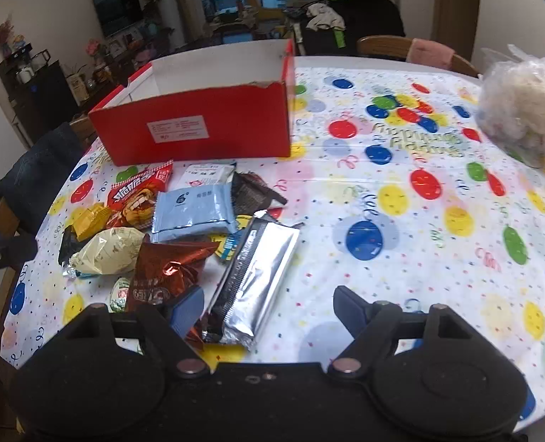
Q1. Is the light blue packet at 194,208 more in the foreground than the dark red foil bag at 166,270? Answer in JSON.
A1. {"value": false}

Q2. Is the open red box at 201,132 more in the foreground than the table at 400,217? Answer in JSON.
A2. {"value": false}

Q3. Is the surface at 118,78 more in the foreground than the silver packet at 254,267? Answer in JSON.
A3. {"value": false}

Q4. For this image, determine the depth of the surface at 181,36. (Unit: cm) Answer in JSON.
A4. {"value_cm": 364.7}

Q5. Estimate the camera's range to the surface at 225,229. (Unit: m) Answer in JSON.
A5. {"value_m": 0.249}

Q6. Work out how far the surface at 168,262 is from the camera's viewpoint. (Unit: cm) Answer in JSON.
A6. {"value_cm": 19.4}

